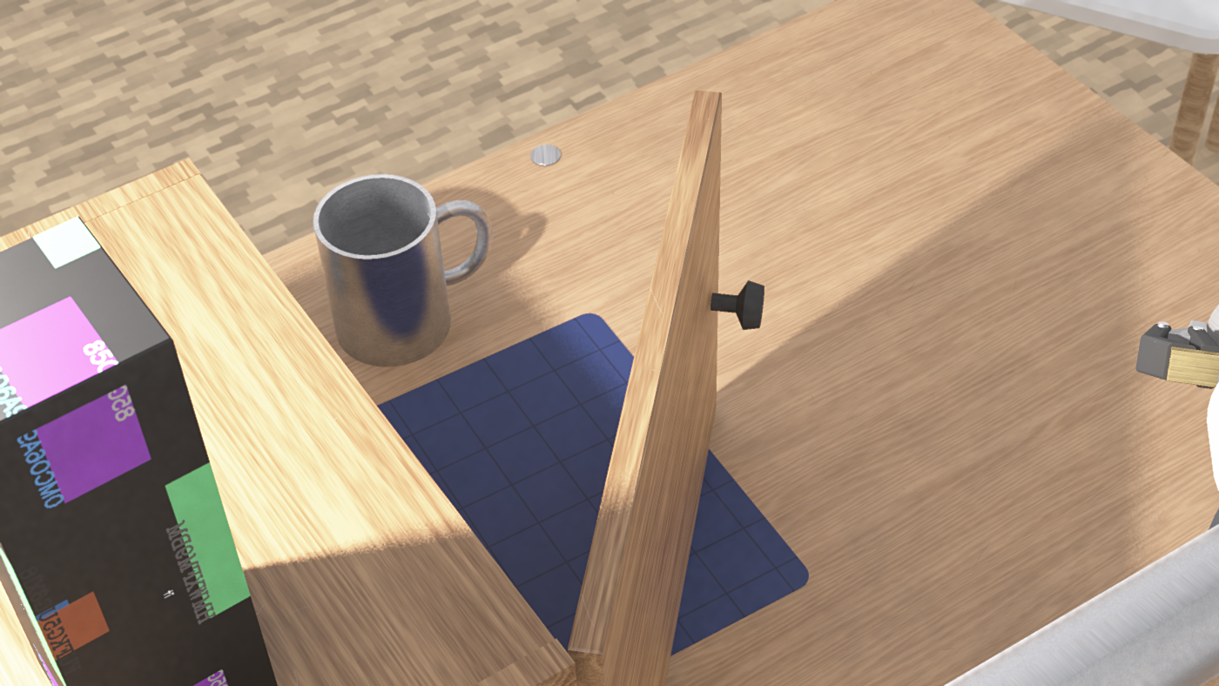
From the camera's point of view, is the coin located at [545, 155] more than 110 inches away?
Answer:
Nope
Let me know the depth of the mug located at [400, 284]. [inches] Just the number.
Answer:
44.0
The coin located at [545, 155] to pixel [227, 318], how far in inches? Just the number.
Answer:
19.0
Tell me the distance from the viewpoint to pixel [484, 228]. [inches] Just the number.
Answer:
45.9
Compared with pixel [1152, 241], is pixel [227, 318] closer to the camera?
Answer:
Yep
Let me know whether pixel [941, 391] is farther from the camera than 110 inches.
Answer:
Nope
depth of pixel [433, 346]
[inches] Just the number.
Answer:
46.2
What's the depth of pixel [959, 470] in this frame in inches? Just the number.
Answer:
43.2
